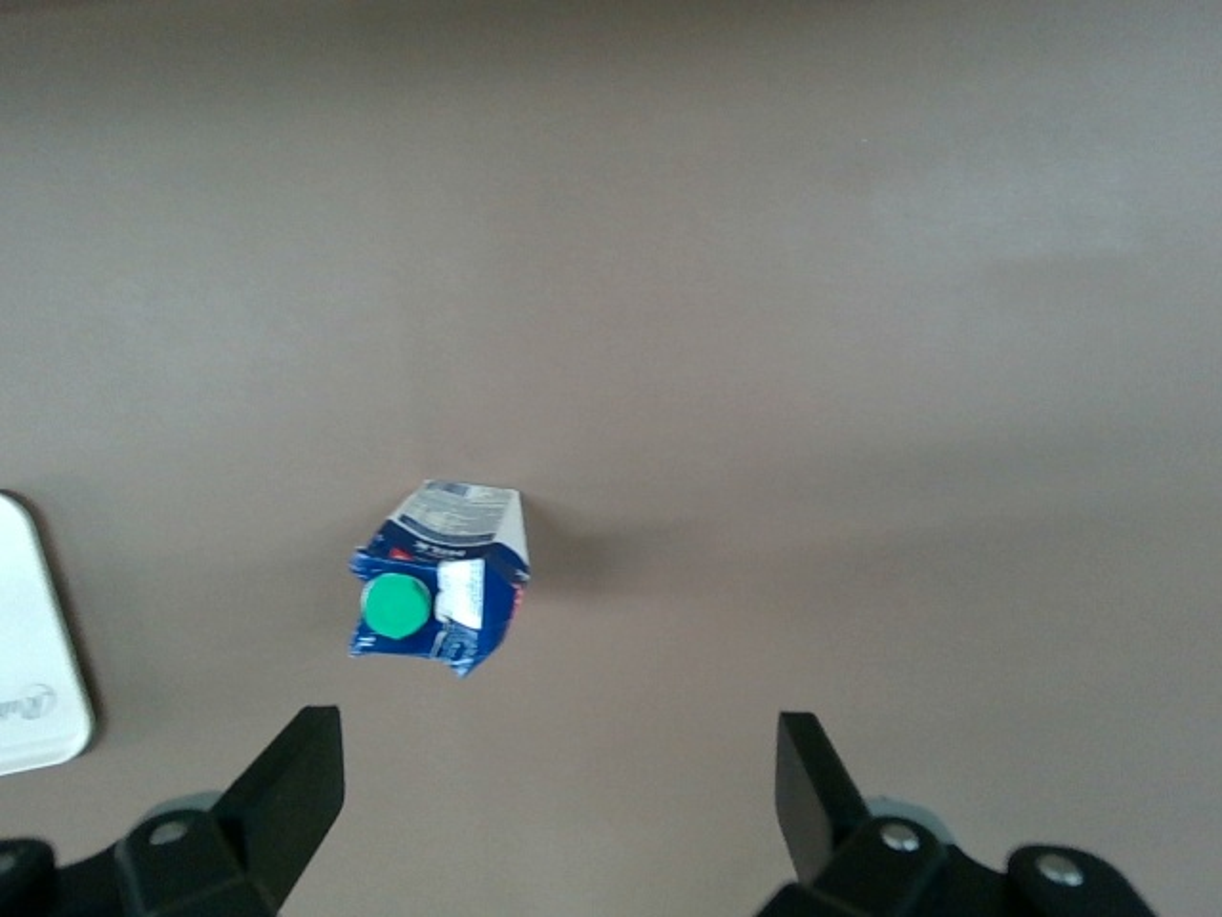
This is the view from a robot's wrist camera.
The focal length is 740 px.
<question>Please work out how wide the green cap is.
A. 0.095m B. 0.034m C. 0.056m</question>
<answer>B</answer>
